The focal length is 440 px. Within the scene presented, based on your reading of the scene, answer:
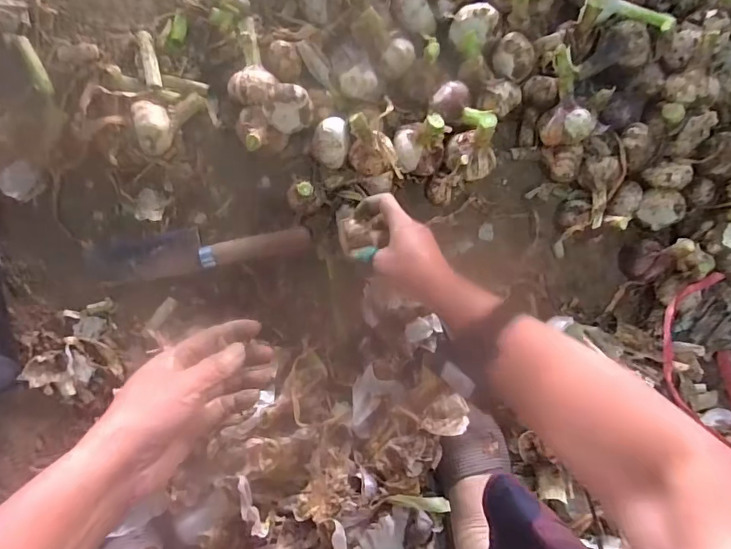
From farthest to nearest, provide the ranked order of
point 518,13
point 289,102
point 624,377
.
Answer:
1. point 518,13
2. point 289,102
3. point 624,377

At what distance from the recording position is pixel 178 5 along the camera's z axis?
0.48 meters

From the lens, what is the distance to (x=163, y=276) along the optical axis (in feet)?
1.61

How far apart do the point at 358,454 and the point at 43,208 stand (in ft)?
1.45

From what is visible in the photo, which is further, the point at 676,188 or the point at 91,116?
the point at 676,188

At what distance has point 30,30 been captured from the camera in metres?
0.45

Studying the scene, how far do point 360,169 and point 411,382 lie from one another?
24.8 centimetres

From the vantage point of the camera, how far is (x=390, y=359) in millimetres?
509

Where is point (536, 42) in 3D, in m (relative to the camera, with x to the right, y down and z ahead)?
(0.201, -0.272, 0.512)

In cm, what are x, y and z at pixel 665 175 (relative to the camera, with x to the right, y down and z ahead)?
(35.5, -11.8, 51.7)

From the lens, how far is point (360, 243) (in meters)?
0.46

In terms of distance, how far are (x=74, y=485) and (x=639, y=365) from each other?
0.58 meters

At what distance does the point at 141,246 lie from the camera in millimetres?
487

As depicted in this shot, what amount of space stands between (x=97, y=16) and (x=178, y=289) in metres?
0.30

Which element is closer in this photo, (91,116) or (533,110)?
(91,116)

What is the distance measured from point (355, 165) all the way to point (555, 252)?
0.903ft

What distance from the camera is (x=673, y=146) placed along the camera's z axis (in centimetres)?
51.4

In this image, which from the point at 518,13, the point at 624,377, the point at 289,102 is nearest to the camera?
the point at 624,377

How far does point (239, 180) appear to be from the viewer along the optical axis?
50.7cm

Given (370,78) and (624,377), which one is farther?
(370,78)

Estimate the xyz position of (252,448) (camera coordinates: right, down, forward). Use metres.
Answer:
(-0.116, 0.178, 0.448)

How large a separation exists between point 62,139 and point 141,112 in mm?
105

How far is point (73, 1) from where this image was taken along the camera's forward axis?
18.11 inches
